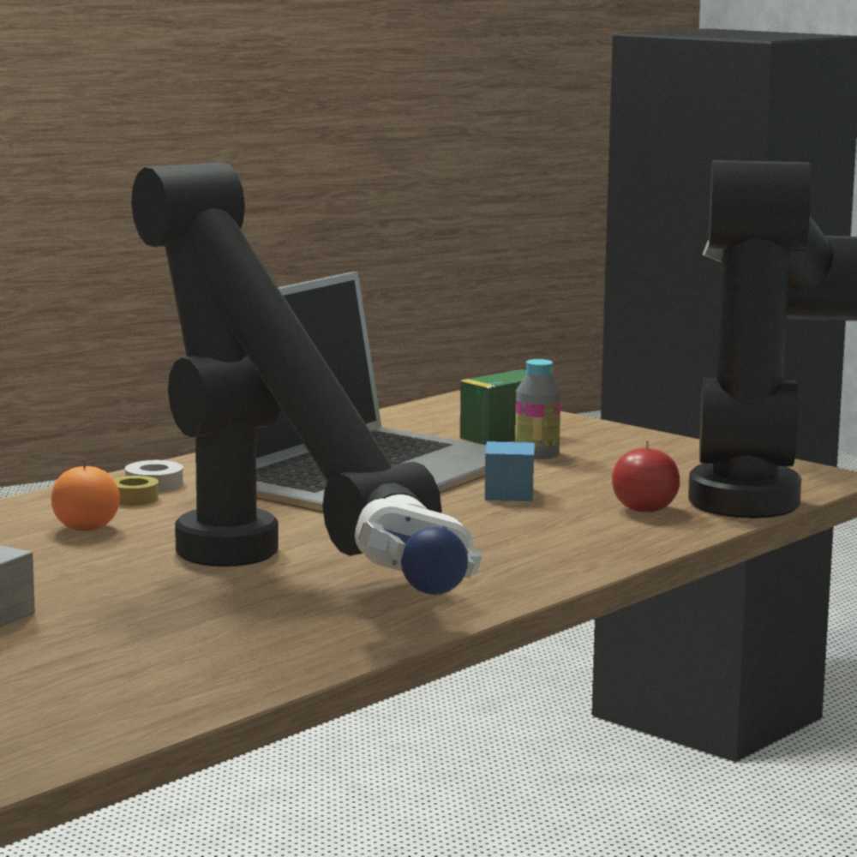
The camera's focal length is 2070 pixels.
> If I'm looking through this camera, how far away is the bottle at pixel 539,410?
About 2.39 m
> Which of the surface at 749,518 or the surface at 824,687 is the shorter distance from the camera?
The surface at 749,518
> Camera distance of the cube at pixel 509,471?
About 2.22 m
